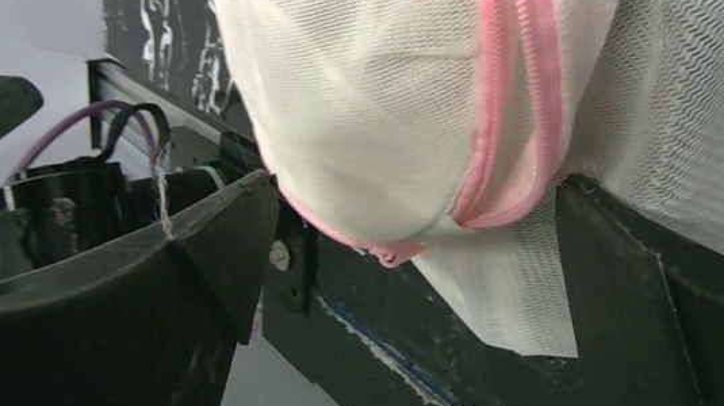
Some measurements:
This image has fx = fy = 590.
In this image, is the bag at pixel column 477, row 54 less than 20 millimeters from the tips of the fingers?
No.
